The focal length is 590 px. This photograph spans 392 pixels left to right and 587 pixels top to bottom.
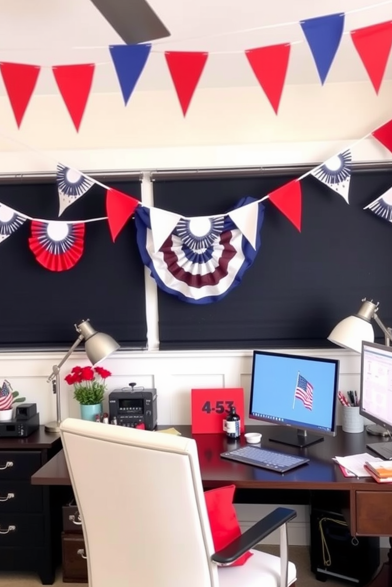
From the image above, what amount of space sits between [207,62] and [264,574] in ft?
7.10

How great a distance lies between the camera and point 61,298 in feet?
10.3

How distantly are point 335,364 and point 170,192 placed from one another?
1.25m

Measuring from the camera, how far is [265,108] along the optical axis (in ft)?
9.91

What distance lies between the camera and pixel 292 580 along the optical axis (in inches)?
76.3

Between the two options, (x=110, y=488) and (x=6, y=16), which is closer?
(x=110, y=488)

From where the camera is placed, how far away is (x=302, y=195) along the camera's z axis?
3012 mm

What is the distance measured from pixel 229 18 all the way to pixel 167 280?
1.27m

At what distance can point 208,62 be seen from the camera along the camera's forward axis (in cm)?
271

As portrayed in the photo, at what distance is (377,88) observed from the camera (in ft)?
7.05

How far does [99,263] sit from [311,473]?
1.56m

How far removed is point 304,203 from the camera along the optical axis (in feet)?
9.90

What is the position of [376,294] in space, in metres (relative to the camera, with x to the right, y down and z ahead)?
(0.93, 0.01, 3.00)

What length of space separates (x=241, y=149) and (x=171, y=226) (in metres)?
0.54

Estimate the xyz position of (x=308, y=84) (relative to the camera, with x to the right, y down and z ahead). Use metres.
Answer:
(0.58, -1.08, 3.00)

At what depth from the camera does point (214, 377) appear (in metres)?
3.07

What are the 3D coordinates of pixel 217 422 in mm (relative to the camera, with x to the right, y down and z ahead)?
(103, 626, 2832)

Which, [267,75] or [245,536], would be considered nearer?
[245,536]

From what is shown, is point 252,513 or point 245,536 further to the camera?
point 252,513

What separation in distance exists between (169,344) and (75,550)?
108 centimetres

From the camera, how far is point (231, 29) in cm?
240

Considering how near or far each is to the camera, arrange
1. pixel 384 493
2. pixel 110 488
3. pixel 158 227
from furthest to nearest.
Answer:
pixel 158 227 > pixel 384 493 > pixel 110 488

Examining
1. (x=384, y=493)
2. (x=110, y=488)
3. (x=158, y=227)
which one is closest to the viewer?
(x=110, y=488)
